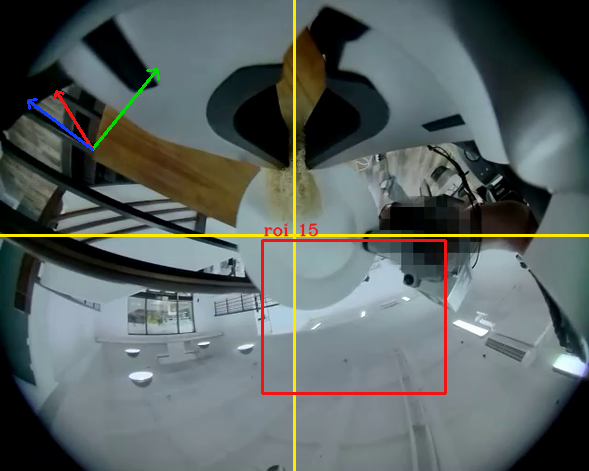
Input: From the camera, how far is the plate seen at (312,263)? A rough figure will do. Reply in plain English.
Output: The estimated depth of the plate seen at (312,263) from the camera is 14 centimetres.
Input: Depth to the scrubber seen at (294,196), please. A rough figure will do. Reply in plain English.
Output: Judging by eye, the scrubber seen at (294,196) is 11 centimetres from the camera.
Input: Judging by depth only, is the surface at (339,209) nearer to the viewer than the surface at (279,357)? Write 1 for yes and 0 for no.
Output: 1
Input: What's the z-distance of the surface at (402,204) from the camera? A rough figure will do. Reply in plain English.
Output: The range from the camera to the surface at (402,204) is 16 centimetres.
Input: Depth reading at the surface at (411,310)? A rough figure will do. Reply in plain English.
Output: Judging by eye, the surface at (411,310) is 346 centimetres from the camera.
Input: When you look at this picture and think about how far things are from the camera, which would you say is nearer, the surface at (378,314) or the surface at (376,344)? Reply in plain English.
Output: Comparing how far the surface at (378,314) and the surface at (376,344) are from the camera, the nearer is the surface at (376,344).
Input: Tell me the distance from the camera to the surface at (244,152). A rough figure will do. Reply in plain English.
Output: The distance between the lens and the surface at (244,152) is 7 centimetres.
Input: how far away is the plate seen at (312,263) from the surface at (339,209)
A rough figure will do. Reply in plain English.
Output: Taking depth into account, the surface at (339,209) and the plate seen at (312,263) are 6 centimetres apart.
